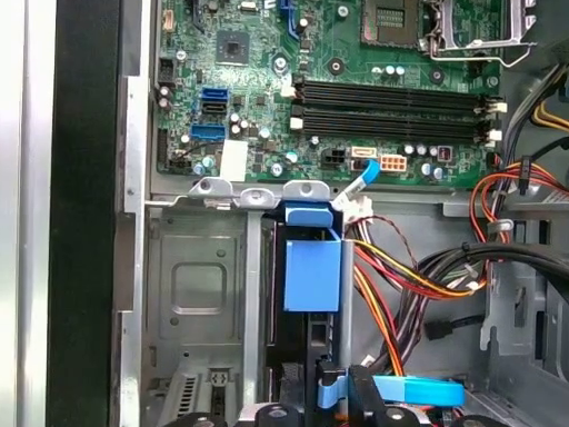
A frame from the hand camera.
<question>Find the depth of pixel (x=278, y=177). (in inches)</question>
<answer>That's 11.7 in.</answer>
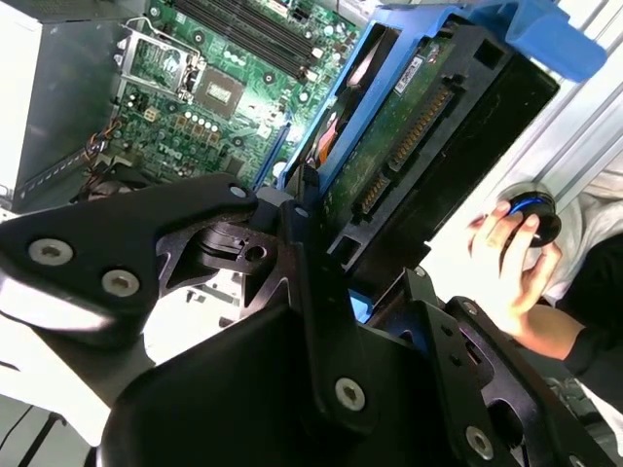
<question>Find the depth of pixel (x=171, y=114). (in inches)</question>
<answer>That's 15.8 in.</answer>
